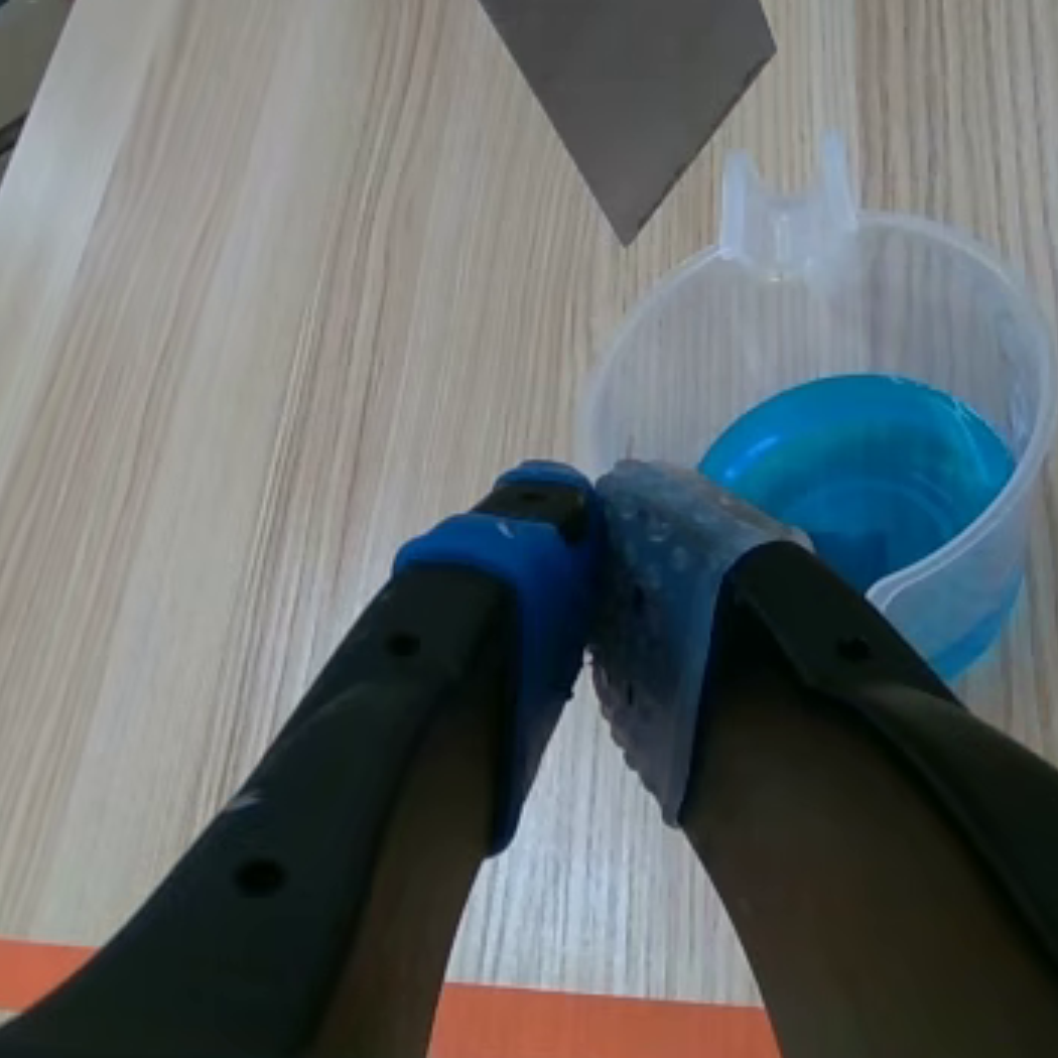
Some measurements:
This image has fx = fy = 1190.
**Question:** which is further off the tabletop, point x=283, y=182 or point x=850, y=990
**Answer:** Point x=850, y=990.

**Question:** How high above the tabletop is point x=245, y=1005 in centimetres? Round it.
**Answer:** 23 centimetres.

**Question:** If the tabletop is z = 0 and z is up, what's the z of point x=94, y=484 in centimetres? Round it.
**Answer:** 0 centimetres.

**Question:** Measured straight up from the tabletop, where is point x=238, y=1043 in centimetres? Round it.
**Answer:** 23 centimetres.

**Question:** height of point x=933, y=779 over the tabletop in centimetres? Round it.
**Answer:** 21 centimetres.

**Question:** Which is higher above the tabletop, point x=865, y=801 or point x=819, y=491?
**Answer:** Point x=865, y=801.

